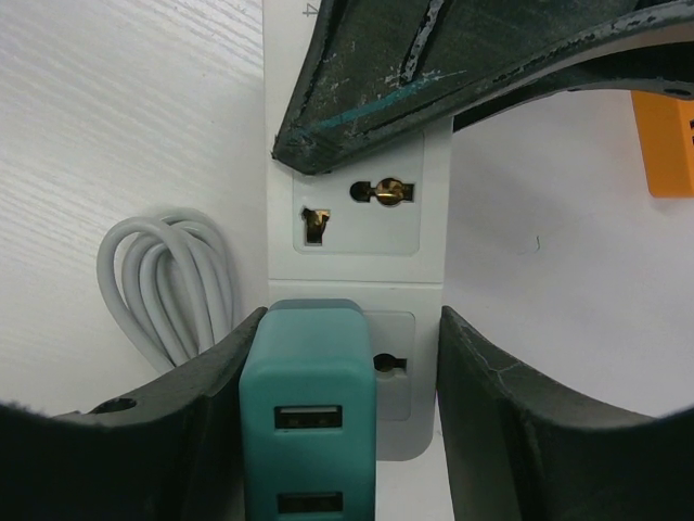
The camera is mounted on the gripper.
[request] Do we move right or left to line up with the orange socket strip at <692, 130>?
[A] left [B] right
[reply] B
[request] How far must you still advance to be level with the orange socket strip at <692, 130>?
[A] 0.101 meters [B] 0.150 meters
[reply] B
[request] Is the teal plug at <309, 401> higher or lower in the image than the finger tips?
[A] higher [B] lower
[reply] B
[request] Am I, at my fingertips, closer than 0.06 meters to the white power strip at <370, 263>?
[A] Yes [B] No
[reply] A
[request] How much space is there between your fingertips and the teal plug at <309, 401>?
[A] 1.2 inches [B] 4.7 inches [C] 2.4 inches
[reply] C
